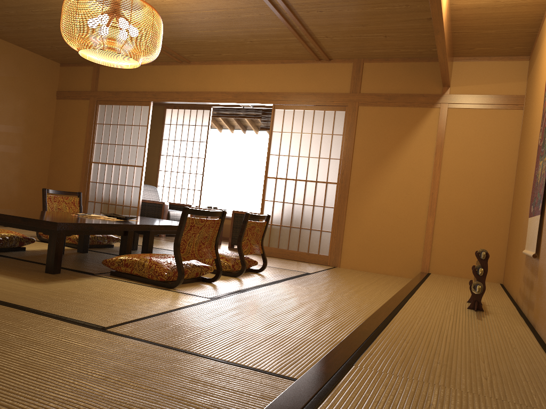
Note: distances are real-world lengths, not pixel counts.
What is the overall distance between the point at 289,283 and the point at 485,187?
2.58 meters

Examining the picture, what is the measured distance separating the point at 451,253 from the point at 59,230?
3968 millimetres

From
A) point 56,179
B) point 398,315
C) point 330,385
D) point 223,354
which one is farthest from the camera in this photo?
point 56,179

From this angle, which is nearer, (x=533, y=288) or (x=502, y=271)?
(x=533, y=288)

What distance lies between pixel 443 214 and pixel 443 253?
43 cm

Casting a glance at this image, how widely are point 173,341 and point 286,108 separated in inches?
177

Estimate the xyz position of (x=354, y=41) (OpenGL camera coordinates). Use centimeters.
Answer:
(88, 186, -511)

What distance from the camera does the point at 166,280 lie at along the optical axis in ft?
10.2

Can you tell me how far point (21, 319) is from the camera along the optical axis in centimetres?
201

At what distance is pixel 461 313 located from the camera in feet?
9.47

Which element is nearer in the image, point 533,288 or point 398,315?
point 398,315

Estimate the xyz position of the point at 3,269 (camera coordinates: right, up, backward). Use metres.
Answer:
(-1.76, -0.36, -3.09)

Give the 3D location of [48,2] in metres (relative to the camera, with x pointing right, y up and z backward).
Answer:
(-2.36, 2.23, -4.99)

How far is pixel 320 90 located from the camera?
5804 millimetres

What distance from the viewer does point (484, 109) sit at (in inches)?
201

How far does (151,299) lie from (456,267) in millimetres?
3630

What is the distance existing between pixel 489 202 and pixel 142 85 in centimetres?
487

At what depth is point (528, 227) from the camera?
11.1ft

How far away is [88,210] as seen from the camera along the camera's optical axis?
10707 mm

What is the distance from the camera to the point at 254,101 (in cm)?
613

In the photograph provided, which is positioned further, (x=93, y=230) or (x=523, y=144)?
(x=523, y=144)

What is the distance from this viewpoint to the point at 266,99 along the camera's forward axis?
6.06 meters

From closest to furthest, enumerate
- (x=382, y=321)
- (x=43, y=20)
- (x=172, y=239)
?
(x=382, y=321), (x=43, y=20), (x=172, y=239)
